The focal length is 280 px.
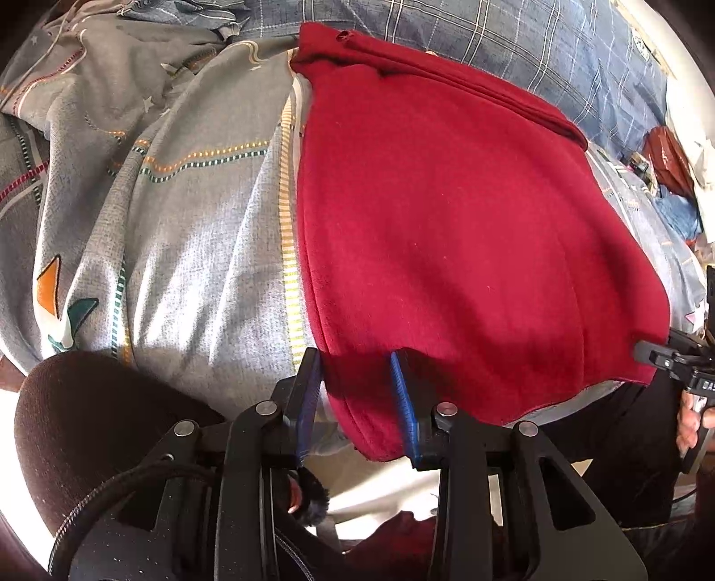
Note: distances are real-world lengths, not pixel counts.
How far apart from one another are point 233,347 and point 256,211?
0.215 feet

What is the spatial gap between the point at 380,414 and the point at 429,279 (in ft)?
0.22

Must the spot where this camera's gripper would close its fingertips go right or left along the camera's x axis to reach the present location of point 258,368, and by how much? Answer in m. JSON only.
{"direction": "left", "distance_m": 0.044}

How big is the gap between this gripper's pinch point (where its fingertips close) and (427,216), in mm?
86

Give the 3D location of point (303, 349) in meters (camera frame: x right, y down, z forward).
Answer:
(-0.023, 0.026, 0.122)

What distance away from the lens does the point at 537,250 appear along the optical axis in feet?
0.47

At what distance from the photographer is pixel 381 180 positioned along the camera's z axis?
0.460 feet

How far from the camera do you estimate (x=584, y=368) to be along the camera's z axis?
12.3cm

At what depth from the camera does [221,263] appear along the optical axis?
121 millimetres

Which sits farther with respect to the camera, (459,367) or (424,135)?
(424,135)

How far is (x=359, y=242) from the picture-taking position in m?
0.13

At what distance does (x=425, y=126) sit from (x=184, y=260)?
0.18 meters

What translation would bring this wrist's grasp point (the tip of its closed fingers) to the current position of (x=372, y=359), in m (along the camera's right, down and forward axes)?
(0.008, -0.005, -0.013)

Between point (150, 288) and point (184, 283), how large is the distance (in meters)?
0.02

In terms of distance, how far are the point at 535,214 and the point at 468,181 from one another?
0.06 metres

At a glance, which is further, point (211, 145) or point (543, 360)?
point (211, 145)

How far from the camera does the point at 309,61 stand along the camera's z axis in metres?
0.19

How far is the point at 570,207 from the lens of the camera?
168mm

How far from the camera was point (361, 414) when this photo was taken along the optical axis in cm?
11.5

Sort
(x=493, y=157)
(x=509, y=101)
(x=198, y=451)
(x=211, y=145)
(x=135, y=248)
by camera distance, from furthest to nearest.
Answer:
(x=509, y=101), (x=493, y=157), (x=211, y=145), (x=135, y=248), (x=198, y=451)

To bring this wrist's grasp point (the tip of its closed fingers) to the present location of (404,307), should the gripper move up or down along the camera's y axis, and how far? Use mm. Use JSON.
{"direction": "up", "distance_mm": 28}

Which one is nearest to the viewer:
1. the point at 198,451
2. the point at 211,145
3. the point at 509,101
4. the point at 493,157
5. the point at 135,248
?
the point at 198,451

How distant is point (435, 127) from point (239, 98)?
0.525ft

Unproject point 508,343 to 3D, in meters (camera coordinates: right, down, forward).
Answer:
(0.081, 0.026, 0.126)

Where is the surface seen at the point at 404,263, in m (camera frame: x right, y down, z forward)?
(0.023, -0.013, 0.126)

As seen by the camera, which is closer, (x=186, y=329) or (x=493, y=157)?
(x=186, y=329)

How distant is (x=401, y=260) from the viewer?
127 millimetres
